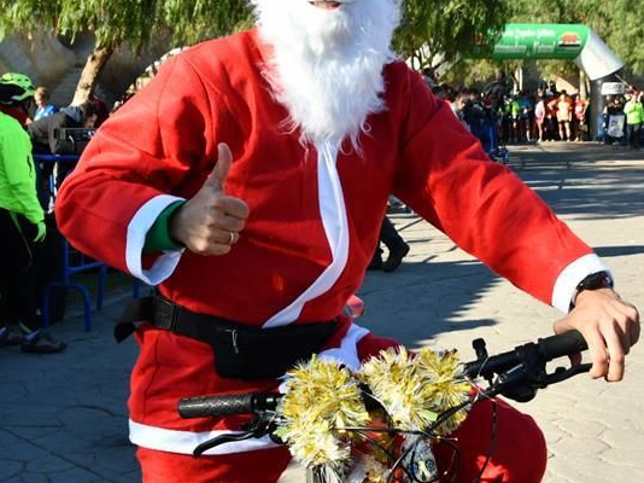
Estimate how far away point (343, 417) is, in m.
1.98
